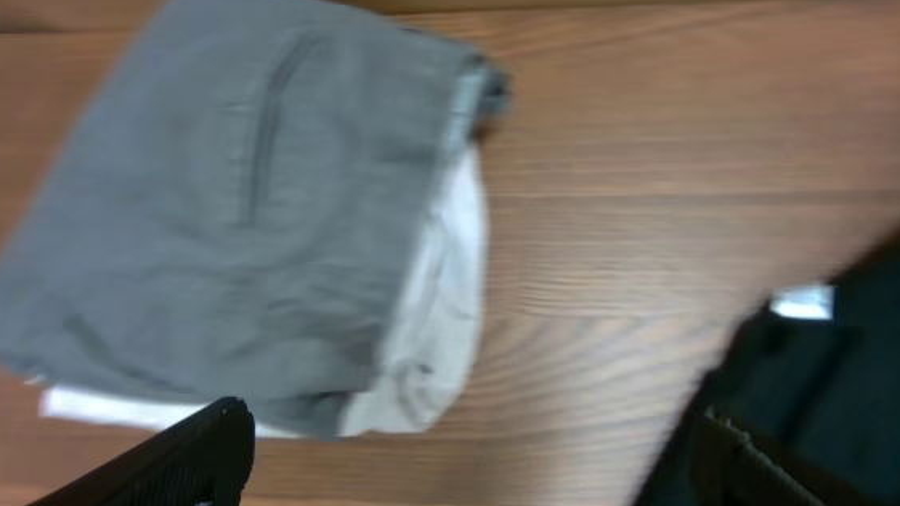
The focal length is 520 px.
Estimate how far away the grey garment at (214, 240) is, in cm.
29.7
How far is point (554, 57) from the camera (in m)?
0.418
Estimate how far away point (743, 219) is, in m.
0.372
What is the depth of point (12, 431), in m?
0.378
